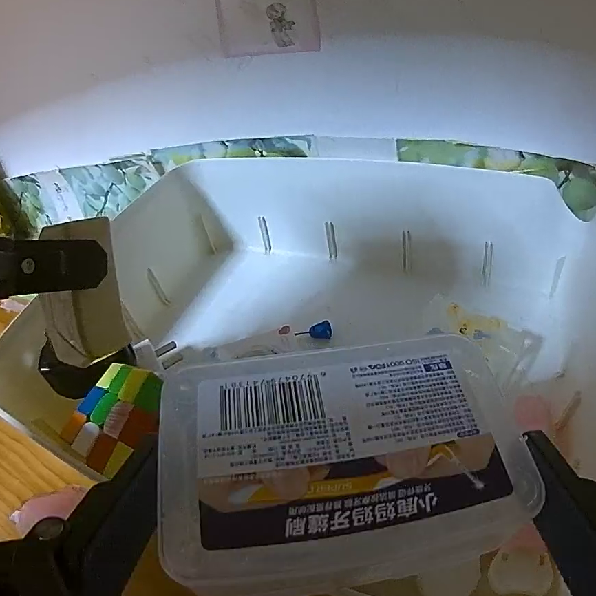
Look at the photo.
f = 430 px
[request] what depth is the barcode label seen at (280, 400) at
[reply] 10.3 cm.
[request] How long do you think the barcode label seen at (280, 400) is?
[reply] 2.6 cm.
